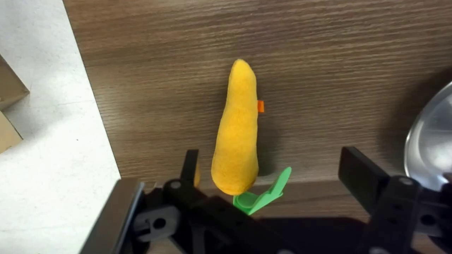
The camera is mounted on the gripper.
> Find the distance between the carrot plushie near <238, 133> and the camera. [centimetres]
From where the picture was taken, the carrot plushie near <238, 133> is about 19.1 centimetres away.
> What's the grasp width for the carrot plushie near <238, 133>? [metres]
For the carrot plushie near <238, 133>, the width is 0.030 metres.
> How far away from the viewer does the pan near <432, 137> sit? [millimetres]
The pan near <432, 137> sits 212 millimetres from the camera.
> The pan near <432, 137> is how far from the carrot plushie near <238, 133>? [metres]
The distance of the carrot plushie near <238, 133> from the pan near <432, 137> is about 0.161 metres.
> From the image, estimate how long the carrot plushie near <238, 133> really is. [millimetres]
Judging from the image, the carrot plushie near <238, 133> is about 97 millimetres long.
